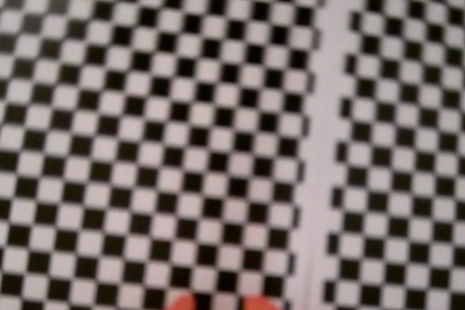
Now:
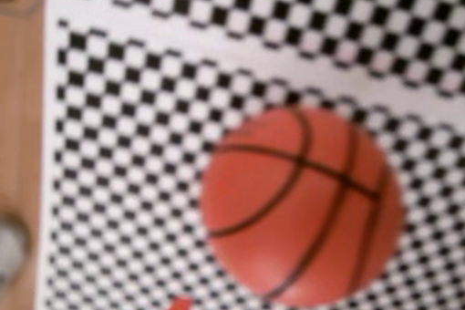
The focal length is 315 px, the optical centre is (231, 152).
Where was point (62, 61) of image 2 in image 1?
out of view
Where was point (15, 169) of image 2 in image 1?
out of view
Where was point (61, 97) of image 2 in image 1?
out of view
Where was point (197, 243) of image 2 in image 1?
out of view
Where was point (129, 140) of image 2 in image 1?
out of view
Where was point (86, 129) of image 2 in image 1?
out of view
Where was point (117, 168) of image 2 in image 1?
out of view
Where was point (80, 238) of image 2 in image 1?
out of view
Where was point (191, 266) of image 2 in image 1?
out of view
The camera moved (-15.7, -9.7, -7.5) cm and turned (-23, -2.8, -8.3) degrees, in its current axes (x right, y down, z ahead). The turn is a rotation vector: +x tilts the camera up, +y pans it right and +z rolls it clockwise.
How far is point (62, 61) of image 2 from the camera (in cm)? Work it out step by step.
Match in image 1: out of view, so can't triangulate
Depth by eye: about 11.6 cm
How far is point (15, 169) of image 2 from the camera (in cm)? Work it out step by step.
Match in image 1: out of view, so can't triangulate
Depth by eye: about 75.2 cm
